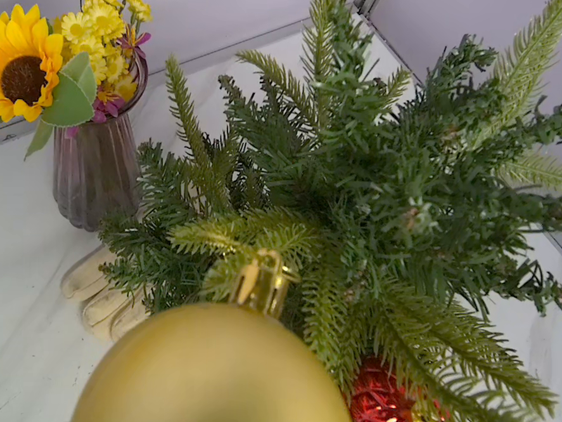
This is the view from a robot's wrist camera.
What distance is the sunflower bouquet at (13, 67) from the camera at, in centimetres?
27.4 cm
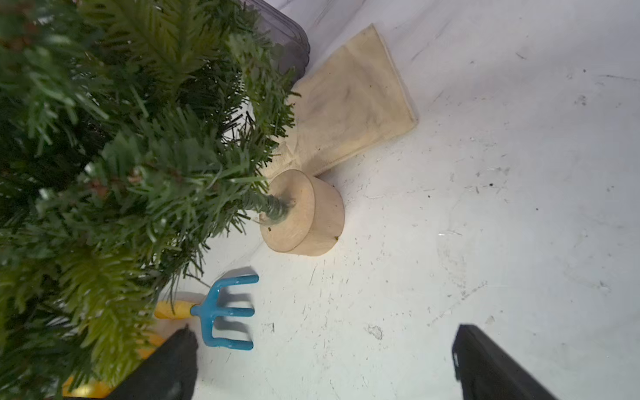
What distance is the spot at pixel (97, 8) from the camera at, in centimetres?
9.1 cm
